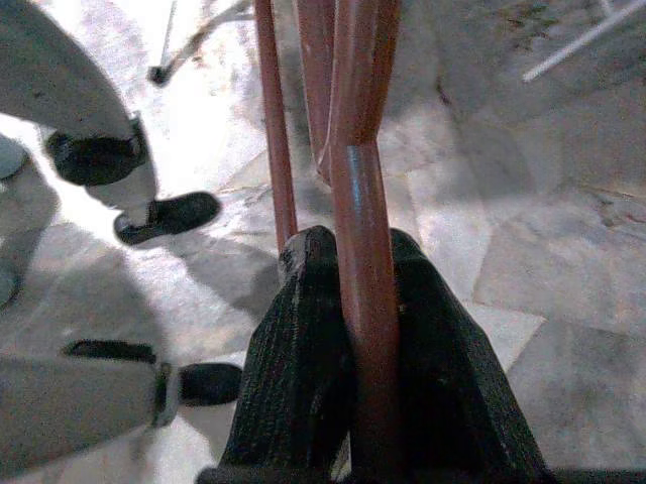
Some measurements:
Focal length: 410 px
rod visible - Yes
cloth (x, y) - Not in this picture
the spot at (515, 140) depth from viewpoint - 34.3 inches
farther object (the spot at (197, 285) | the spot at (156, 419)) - The spot at (197, 285)
